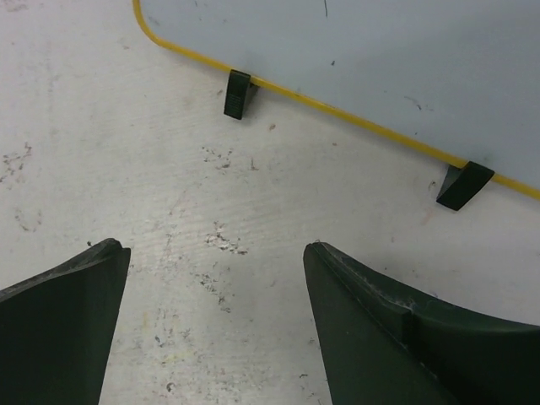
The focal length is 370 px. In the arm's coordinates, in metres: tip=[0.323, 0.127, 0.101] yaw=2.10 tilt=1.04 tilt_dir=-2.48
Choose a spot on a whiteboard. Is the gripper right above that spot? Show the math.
Whiteboard: pixel (457, 72)
Where the gripper would land: (248, 251)
Error right in the image ≈ 0.109 m
Error up in the image ≈ 0.081 m
Image right, in the arm's axes = (cos(yaw), sin(yaw)) = (cos(2.10), sin(2.10)) = (-0.505, 0.863)
Image up, in the arm's axes = (-sin(yaw), cos(yaw)) = (-0.863, -0.505)
Move = error right * image right + error up * image up = 0.109 * (-0.505, 0.863) + 0.081 * (-0.863, -0.505) = (-0.125, 0.053) m
Target = tip + move = (0.323, 0.127) + (-0.125, 0.053) = (0.198, 0.180) m
Distance to move = sqrt((-0.125)^2 + 0.053^2) = 0.136 m
Lined up (within 0.02 m)? 0.136 >= 0.02, so no
